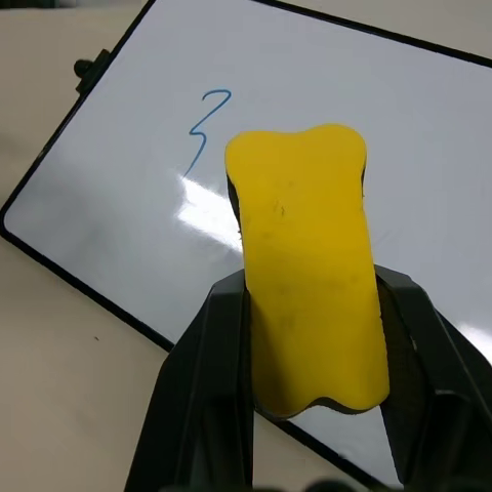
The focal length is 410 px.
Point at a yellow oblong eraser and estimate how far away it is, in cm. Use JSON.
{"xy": [319, 351], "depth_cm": 8.0}
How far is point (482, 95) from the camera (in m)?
0.200
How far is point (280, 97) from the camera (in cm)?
21.9
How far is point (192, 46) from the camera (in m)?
0.238
